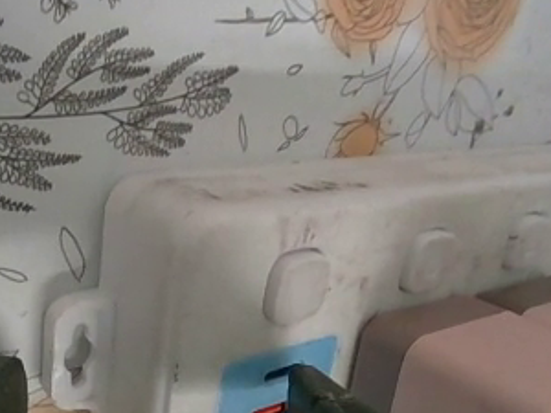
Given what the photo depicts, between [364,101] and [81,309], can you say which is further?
[364,101]

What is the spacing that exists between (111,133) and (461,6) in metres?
0.11

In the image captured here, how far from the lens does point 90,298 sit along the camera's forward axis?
14.5 centimetres

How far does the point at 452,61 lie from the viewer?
8.34 inches

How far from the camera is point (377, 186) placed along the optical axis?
6.53 inches

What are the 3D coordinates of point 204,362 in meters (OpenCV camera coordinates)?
(-0.014, 0.031, 0.139)

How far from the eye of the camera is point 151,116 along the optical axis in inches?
5.91

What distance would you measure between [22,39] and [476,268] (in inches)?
4.94

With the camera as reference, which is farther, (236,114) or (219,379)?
(236,114)

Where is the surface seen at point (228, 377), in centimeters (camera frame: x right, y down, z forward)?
(-0.9, 3.5, 14.4)

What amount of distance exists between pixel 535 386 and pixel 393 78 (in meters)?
0.09

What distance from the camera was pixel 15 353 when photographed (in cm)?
14.3

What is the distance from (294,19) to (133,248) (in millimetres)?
66

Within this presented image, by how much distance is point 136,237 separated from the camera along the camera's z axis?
5.39 inches

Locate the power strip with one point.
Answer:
[193, 237]

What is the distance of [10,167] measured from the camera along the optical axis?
5.18 inches

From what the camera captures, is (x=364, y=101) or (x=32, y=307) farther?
(x=364, y=101)

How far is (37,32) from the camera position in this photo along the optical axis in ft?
0.42
